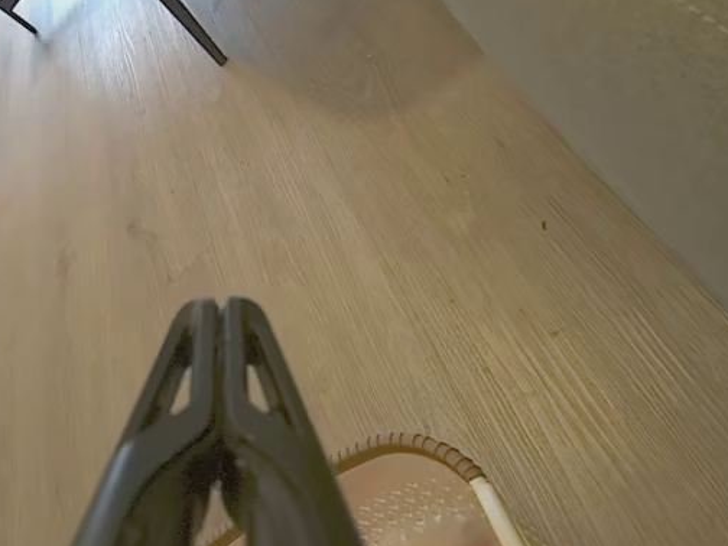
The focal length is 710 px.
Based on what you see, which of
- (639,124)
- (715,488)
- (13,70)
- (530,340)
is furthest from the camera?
(13,70)

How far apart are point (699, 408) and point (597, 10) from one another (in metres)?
0.329

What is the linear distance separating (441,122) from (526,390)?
0.294 meters

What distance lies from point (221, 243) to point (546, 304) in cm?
42.3

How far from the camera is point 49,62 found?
1569 millimetres

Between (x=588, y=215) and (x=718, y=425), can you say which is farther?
(x=588, y=215)

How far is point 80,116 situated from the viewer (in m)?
1.327

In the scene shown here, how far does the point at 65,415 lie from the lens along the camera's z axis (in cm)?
93.2

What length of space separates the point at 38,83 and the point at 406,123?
3.857 ft

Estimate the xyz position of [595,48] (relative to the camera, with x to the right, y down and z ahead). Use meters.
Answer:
(0.086, -0.086, 0.287)

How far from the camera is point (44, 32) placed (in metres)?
1.696

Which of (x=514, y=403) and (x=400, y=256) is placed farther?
(x=400, y=256)

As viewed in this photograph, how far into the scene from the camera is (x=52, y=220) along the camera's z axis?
3.953 feet

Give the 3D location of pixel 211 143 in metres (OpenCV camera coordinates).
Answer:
(-0.216, -0.183, 0.994)

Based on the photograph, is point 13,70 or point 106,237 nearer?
point 106,237

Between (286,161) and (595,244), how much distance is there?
0.398 meters

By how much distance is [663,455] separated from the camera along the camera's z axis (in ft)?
1.696

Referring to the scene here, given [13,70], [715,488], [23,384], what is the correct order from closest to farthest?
[715,488]
[23,384]
[13,70]

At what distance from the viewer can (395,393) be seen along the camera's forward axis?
2.117 ft

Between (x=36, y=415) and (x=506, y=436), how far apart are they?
694 mm

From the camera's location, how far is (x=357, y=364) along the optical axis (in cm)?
68.3

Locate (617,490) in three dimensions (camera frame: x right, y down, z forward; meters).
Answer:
(0.160, 0.140, 0.523)

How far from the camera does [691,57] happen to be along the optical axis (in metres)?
0.241
